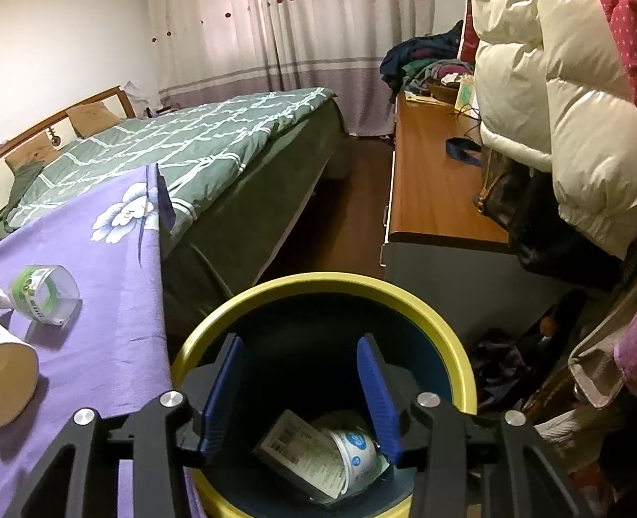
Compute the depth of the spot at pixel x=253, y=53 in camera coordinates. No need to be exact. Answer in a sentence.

That's 240 cm.

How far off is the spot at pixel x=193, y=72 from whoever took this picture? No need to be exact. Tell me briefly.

Estimated at 260 cm.

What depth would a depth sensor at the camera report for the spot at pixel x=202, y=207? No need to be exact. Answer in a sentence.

It's 73 cm away.

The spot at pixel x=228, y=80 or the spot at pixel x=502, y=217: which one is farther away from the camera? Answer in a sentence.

The spot at pixel x=228, y=80, it's more distant.

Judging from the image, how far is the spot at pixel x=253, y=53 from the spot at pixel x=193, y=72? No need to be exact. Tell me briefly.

Around 74 cm, point to point.

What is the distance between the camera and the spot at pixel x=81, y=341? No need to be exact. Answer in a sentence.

I'd estimate 18 cm.

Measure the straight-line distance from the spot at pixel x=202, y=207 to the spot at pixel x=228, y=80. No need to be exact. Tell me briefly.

Just about 261 cm.

